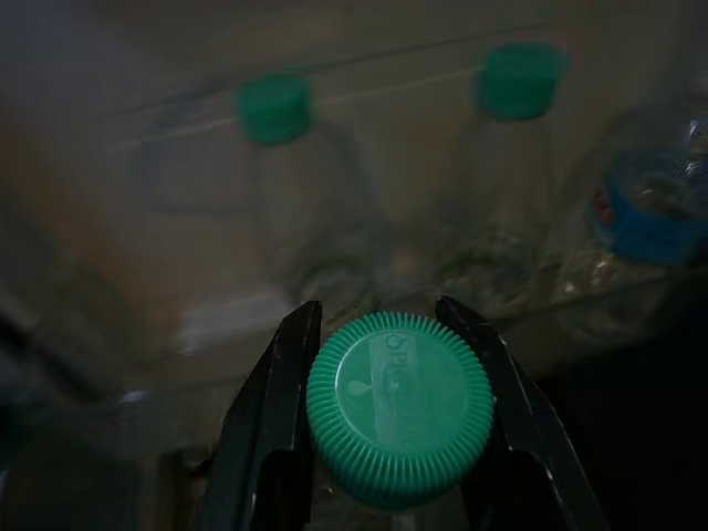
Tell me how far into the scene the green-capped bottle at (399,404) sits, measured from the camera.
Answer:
~69 mm.
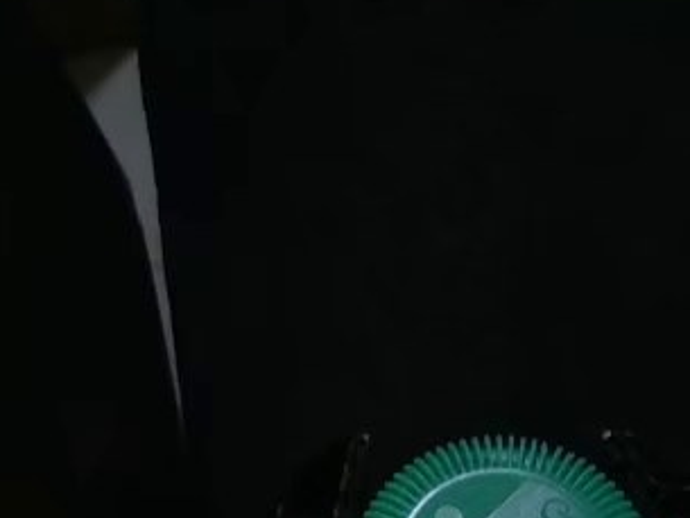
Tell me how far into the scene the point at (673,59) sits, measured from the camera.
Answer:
~873 mm.
